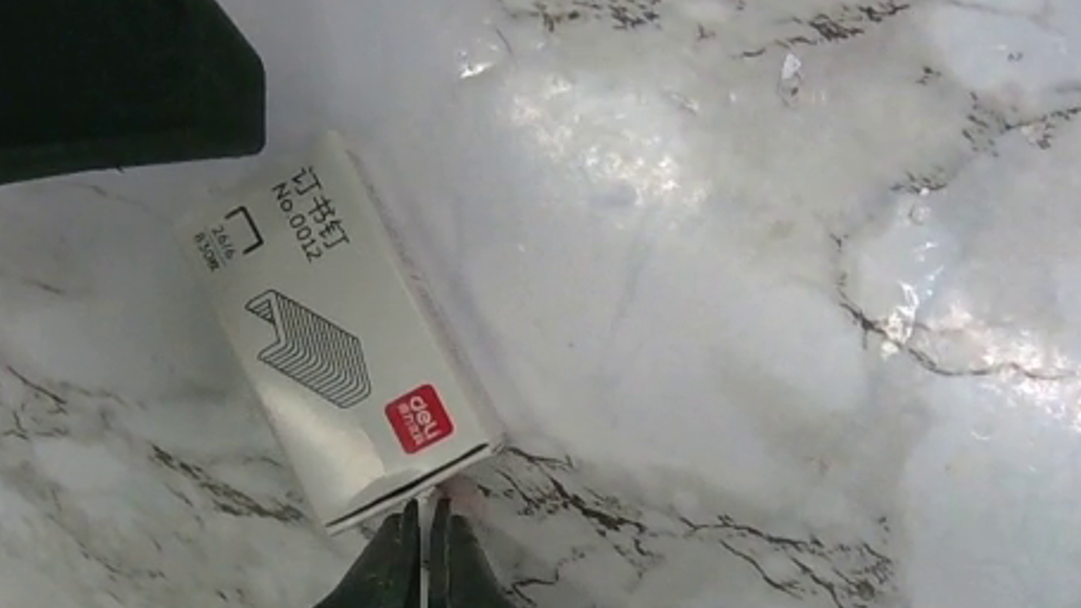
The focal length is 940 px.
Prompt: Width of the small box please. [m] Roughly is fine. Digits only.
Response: 0.03

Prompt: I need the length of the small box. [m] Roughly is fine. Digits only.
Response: 0.05

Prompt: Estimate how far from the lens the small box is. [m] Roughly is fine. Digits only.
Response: 0.14

